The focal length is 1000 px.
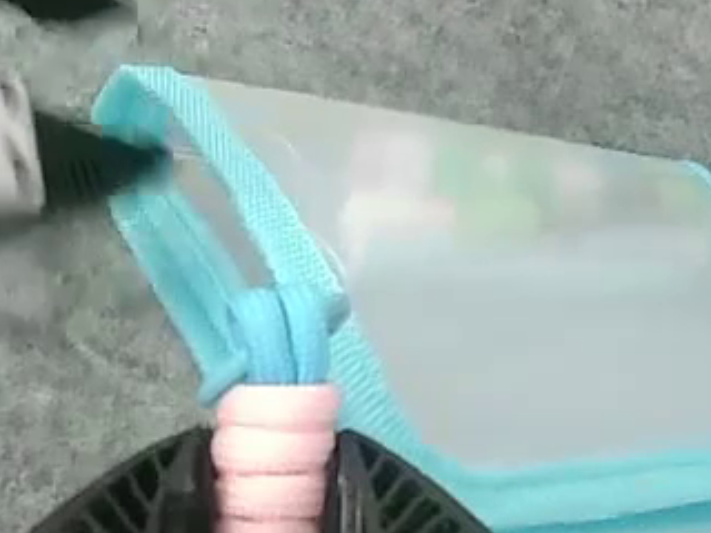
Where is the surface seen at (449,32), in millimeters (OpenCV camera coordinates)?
(32, -81, 349)

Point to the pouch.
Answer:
(583, 325)

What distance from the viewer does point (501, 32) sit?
0.353 metres

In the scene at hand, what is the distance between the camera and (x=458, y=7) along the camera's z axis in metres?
0.352

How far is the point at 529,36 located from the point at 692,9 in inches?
2.56

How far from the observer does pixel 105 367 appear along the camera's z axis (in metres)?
0.297

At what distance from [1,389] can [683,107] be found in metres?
0.249

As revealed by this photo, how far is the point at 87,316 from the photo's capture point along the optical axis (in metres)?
0.299

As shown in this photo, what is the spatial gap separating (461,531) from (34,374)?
0.692ft

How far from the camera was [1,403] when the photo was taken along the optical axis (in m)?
0.288

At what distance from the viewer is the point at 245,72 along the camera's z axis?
33.0 centimetres

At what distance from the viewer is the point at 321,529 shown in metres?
0.130

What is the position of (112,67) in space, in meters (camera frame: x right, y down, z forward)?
(-0.078, -0.063, 0.321)

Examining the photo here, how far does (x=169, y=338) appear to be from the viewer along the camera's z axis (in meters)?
0.303
